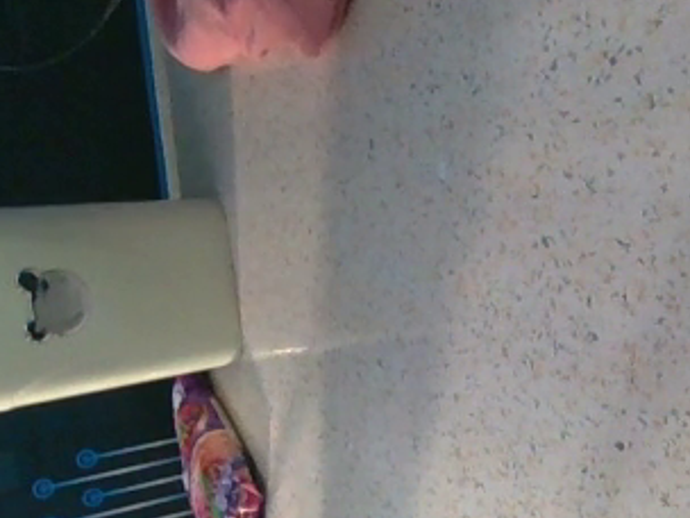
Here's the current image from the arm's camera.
Measured from the camera, is the surface at (348,110) farther than the surface at (203,266)?
=> No.
distance camera the surface at (486,14)
=> 12.7 inches.
For the surface at (228,126) and the surface at (672,326), whose distance to the camera is larger?
=> The surface at (228,126).
How far away from the viewer does the surface at (686,105) sit?
=> 9.3 inches.
Report the point-to-point distance between the surface at (672,326) and the surface at (203,266).
=> 16.8 inches.
Quick sanity check: the surface at (237,380) more than 10 inches out from the camera?
=> Yes.
